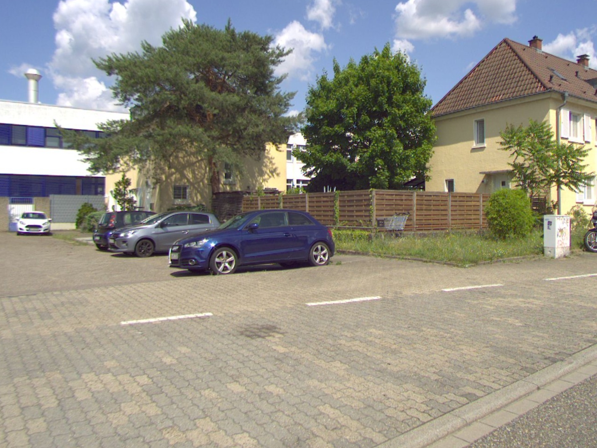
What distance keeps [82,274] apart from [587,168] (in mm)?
22100

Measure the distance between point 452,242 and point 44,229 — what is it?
25644mm

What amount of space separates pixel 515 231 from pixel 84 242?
18.7 metres

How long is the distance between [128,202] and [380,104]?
15457mm

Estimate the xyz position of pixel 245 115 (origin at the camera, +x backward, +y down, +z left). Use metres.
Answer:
(-21.99, -4.98, 2.51)

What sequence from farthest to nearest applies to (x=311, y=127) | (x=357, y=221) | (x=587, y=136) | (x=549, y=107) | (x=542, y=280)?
(x=311, y=127) → (x=587, y=136) → (x=549, y=107) → (x=357, y=221) → (x=542, y=280)

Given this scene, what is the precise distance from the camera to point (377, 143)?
22.9m

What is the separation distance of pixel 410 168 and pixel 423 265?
14936 millimetres

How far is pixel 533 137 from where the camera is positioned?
18.0 meters

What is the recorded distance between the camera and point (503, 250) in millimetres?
10710

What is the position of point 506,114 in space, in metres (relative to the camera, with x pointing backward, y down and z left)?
(-21.90, -5.16, -10.24)

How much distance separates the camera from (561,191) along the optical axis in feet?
66.4

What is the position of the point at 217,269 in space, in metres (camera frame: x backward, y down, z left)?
(-9.65, 0.89, 1.65)

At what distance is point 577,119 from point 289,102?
1420 cm

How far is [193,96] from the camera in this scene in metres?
20.4

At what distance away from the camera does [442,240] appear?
13.6m

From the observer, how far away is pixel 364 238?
14770mm

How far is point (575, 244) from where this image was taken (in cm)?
1335

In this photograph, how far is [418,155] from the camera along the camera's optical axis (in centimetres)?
2501

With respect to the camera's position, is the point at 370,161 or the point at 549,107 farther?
the point at 370,161

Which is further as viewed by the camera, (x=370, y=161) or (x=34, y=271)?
(x=370, y=161)

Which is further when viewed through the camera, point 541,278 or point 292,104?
point 292,104

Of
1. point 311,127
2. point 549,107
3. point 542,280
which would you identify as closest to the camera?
point 542,280
